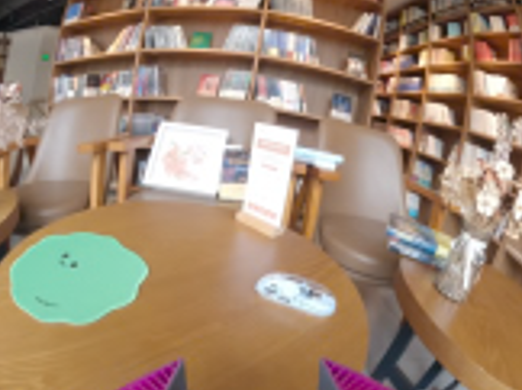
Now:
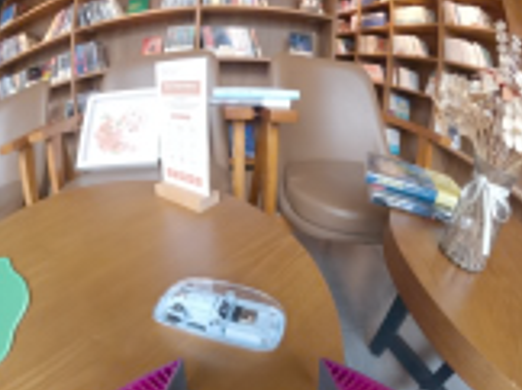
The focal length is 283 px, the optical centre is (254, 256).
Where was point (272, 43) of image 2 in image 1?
[316, 100]
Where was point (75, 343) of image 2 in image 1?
[198, 299]
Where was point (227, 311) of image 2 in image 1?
[302, 292]
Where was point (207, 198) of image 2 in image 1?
[278, 229]
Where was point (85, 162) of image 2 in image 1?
[150, 180]
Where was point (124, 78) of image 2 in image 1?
[193, 114]
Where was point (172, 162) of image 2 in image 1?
[254, 199]
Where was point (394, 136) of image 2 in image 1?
[414, 201]
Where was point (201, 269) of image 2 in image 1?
[279, 271]
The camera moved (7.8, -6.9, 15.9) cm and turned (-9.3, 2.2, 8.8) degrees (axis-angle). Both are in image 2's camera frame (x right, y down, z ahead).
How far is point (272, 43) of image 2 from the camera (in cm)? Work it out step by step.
Match in image 1: (316, 100)
Lens distortion: too large to triangulate
Estimated depth ≈ 158.0 cm
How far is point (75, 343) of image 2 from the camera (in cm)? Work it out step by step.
Match in image 1: (198, 299)
Lens distortion: too large to triangulate
Estimated depth ≈ 20.8 cm
